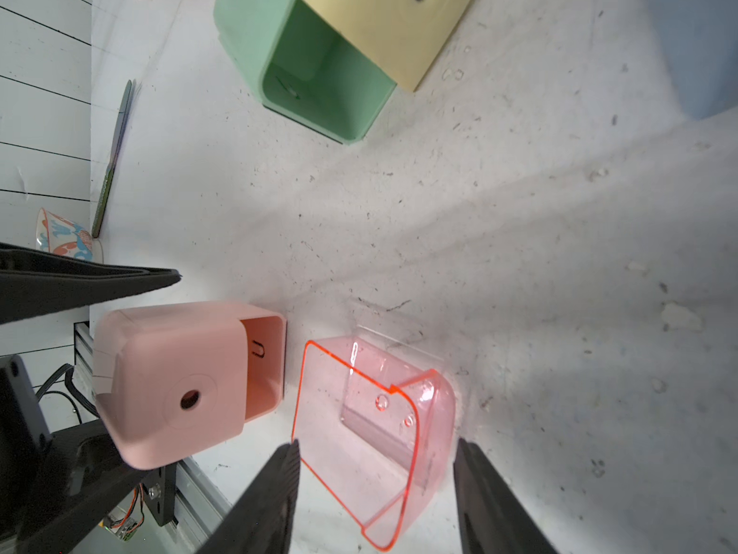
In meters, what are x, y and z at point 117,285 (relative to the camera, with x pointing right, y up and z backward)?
(-0.113, -0.003, -0.146)

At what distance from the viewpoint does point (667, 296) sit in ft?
0.275

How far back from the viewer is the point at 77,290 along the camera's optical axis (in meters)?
0.134

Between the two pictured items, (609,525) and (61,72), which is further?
(61,72)

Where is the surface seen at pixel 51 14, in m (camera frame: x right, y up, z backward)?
(-0.458, 0.355, -0.473)

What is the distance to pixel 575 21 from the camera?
9.5cm

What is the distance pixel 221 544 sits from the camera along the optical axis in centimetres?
6.1

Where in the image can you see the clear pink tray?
(375, 436)

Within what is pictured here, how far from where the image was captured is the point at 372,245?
14.7 centimetres

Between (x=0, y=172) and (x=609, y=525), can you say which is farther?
(x=0, y=172)

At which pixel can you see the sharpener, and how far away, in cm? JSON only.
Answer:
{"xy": [172, 383], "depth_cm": 13.6}

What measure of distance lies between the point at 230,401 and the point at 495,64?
0.174 metres

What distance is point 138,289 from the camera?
15.3 cm

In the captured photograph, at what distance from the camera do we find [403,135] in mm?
134

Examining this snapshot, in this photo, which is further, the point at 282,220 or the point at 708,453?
the point at 282,220

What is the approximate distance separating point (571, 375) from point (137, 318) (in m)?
0.176

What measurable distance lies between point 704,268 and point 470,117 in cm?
8.1

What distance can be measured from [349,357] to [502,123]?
114mm

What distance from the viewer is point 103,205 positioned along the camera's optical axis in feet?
1.379
